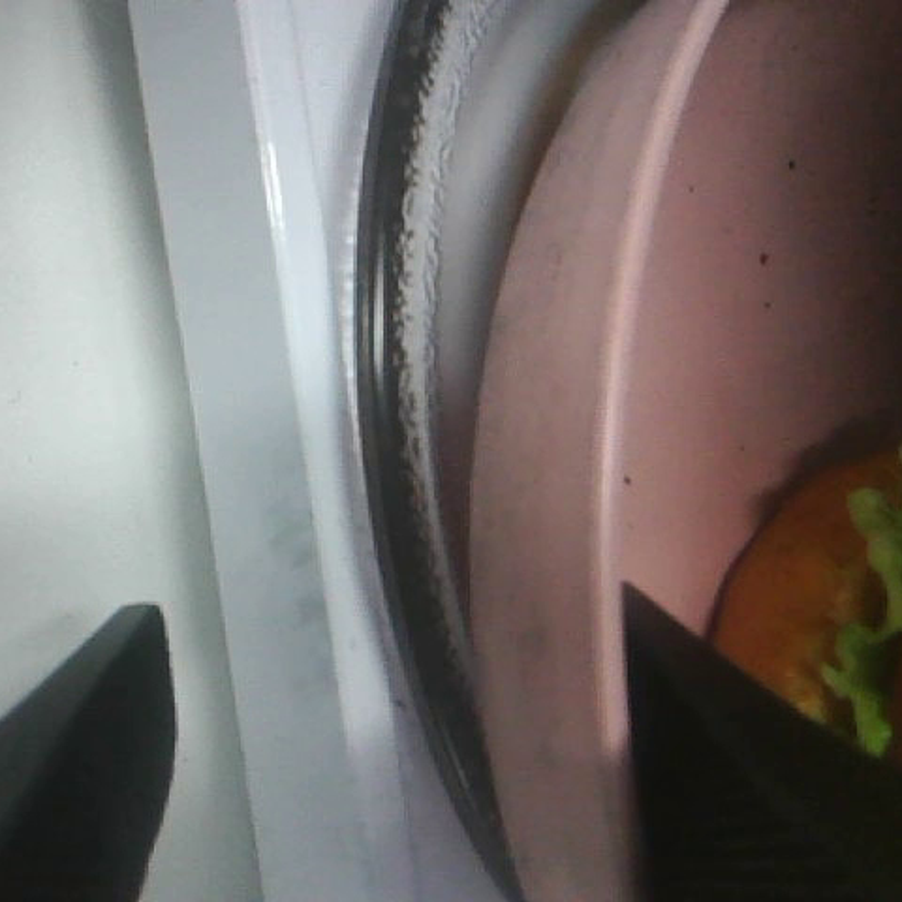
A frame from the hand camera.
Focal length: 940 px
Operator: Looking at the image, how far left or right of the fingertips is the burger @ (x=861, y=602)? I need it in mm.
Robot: Best guess: 73 millimeters right.
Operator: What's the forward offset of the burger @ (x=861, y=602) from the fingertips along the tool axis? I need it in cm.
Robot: Roughly 2.9 centimeters ahead of the tips.
